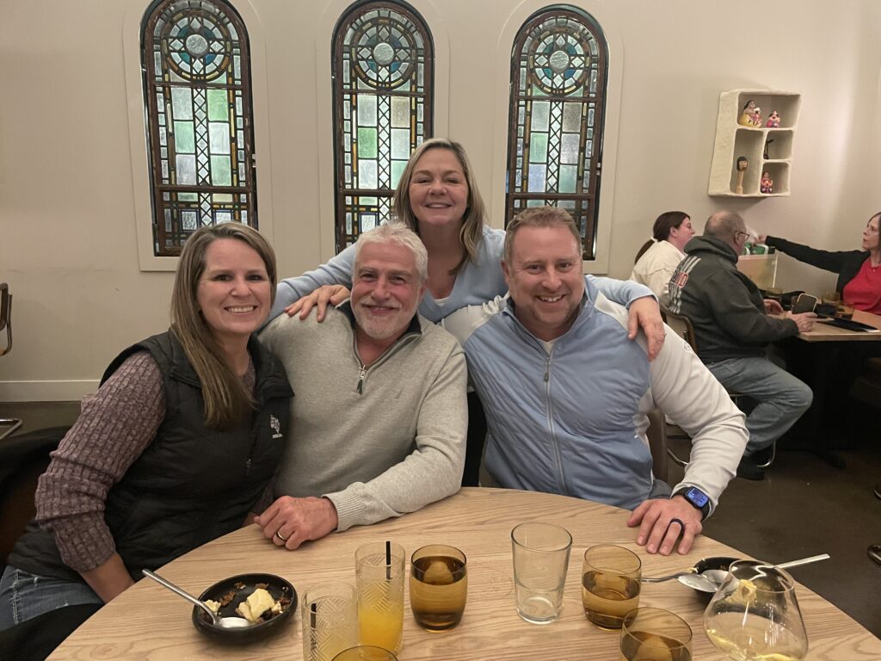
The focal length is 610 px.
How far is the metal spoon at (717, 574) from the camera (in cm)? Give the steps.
Edge pixels: (697, 591), (827, 553)
Physical span parallel to the image plane ~ 23.1 cm
Span in pixels = sqrt((827 - 697)**2 + (591 - 553)**2) = 135 px
Distance from the camera = focal length * physical span / span in pixels = 610 * 23.1 / 135 = 104.4 cm
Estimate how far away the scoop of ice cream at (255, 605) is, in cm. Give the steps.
Edge pixels: (243, 618), (270, 594)
Physical span parallel to the image plane ~ 5.6 cm
Span in pixels = sqrt((270 - 243)**2 + (618 - 594)**2) = 36 px
Distance from the camera = focal length * physical span / span in pixels = 610 * 5.6 / 36 = 94.9 cm
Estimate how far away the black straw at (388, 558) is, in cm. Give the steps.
Edge pixels: (387, 540), (388, 579)
Physical span parallel to the image plane ~ 6.1 cm
Span in pixels = sqrt((388 - 387)**2 + (579 - 540)**2) = 39 px
Distance from the camera = focal length * physical span / span in pixels = 610 * 6.1 / 39 = 95.4 cm
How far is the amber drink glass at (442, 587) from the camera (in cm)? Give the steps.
Edge pixels: (438, 544), (438, 631)
Physical span parallel to the image plane ~ 13.6 cm
Span in pixels = 631 - 544 = 87 px
Distance from the camera = focal length * physical span / span in pixels = 610 * 13.6 / 87 = 95.4 cm
